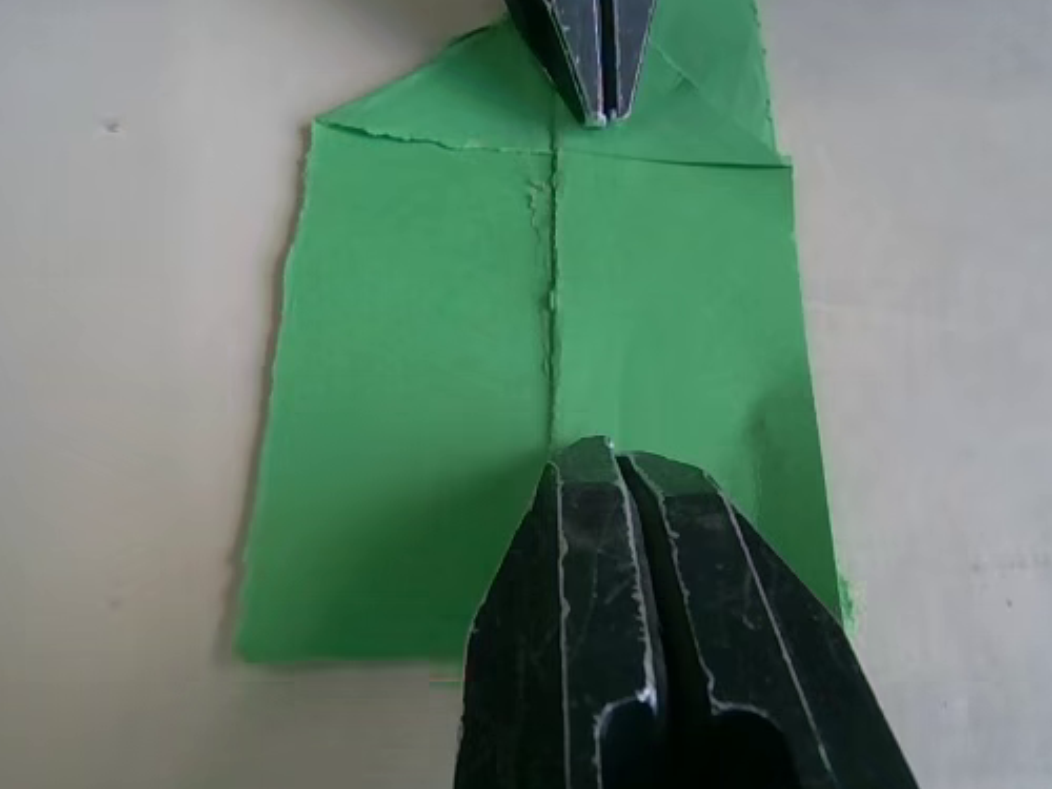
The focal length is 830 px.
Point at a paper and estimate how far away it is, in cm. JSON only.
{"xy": [518, 282], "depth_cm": 12.0}
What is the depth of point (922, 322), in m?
0.126
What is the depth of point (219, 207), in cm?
12.1
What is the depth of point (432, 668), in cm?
9.7
